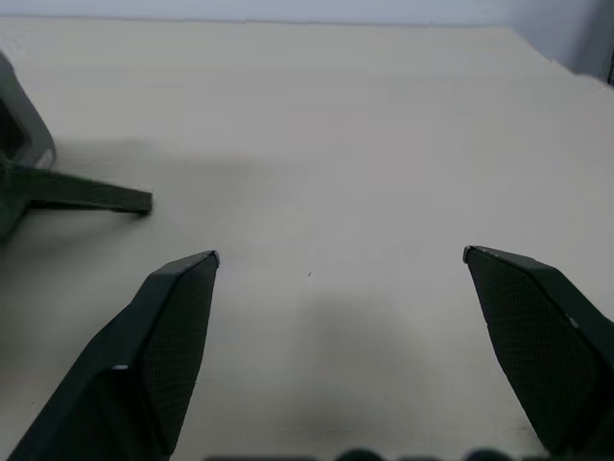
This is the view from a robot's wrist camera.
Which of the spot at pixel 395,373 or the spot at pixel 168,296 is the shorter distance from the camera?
the spot at pixel 168,296
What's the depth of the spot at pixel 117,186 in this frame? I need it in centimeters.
17.8 cm
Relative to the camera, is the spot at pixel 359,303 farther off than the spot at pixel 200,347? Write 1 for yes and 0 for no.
1
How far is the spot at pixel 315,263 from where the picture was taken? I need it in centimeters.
17.6 cm
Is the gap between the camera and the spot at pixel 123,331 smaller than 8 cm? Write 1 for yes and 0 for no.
1
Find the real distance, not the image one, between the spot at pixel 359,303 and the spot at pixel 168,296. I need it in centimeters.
10.2 cm
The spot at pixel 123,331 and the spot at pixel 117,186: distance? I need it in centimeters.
13.4 cm
